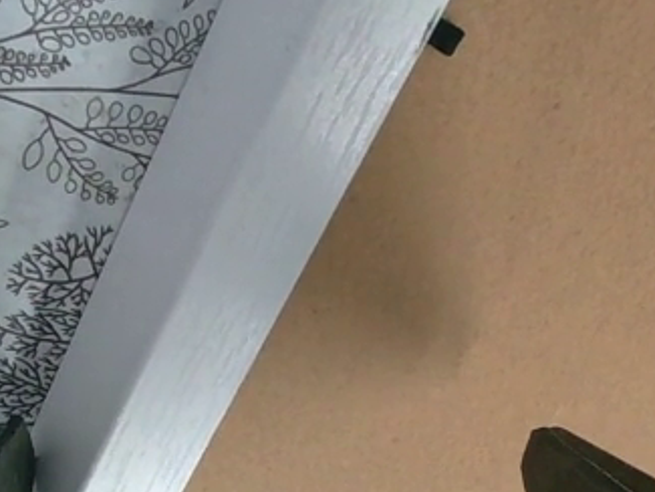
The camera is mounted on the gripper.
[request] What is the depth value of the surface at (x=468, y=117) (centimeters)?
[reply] Around 15.5 centimeters.
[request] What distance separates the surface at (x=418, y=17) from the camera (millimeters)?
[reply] Depth: 127 millimeters.
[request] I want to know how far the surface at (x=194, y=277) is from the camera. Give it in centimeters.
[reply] Looks like 12.9 centimeters.
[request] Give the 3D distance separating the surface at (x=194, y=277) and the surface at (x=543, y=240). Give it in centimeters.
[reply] Somewhere around 7.8 centimeters.
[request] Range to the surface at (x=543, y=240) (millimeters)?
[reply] Looks like 176 millimeters.
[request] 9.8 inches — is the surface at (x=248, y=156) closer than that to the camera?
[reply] yep
